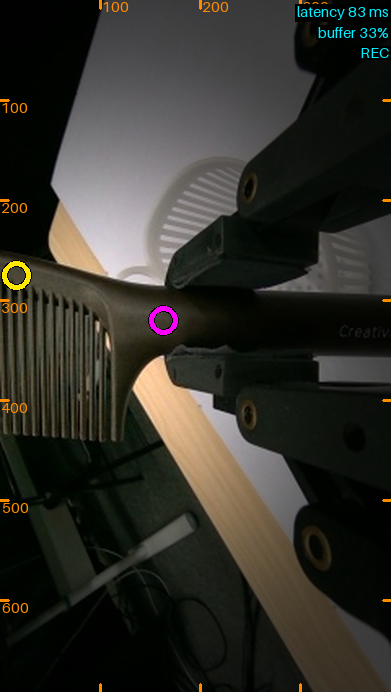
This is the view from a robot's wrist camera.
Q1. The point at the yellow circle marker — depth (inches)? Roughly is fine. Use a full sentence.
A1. The distance between the camera and the point at the yellow circle marker comes out to 4 inches.

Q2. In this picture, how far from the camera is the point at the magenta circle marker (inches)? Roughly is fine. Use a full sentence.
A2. From where the picture was taken, the point at the magenta circle marker is about 4 inches away.

